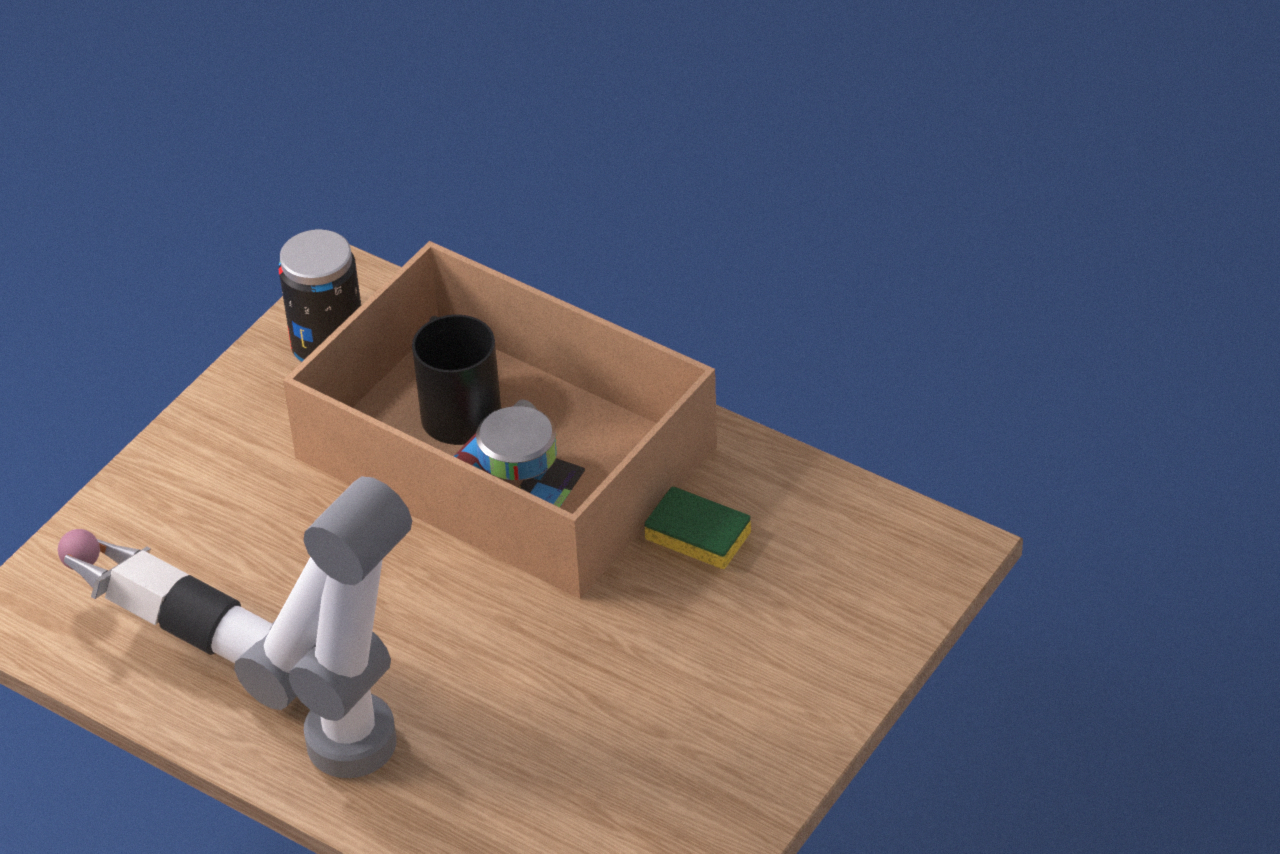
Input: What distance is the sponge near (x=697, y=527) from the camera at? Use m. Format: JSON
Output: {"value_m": 3.31}
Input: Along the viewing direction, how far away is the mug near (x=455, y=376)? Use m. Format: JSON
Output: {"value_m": 3.37}
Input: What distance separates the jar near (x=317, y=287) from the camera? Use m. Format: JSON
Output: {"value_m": 3.44}
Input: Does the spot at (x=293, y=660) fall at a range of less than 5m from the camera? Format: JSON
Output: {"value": true}
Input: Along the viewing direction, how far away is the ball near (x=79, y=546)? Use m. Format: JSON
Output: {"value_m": 3.22}
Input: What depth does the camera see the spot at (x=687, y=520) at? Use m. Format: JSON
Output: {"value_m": 3.32}
